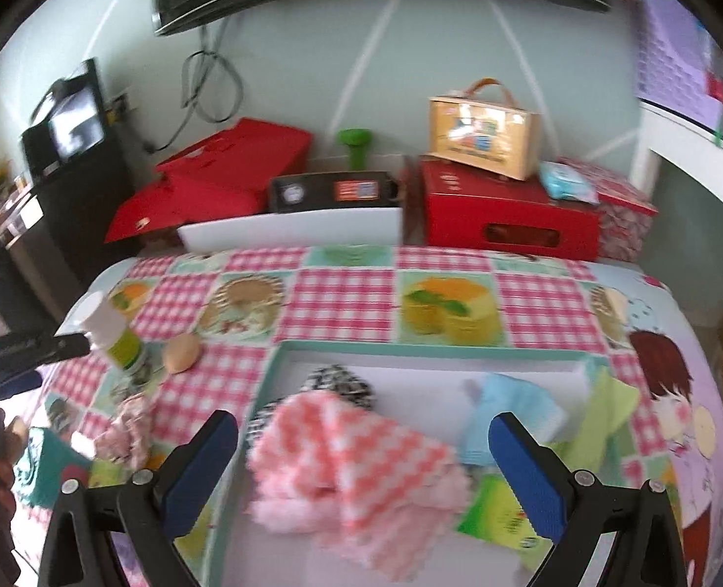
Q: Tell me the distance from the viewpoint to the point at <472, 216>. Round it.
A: I'd say 0.45 m.
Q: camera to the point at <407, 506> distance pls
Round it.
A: 0.15 m or so.
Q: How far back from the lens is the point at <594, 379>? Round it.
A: I'd say 0.20 m.
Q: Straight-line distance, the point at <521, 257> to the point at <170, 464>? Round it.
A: About 0.43 m, straight-line.
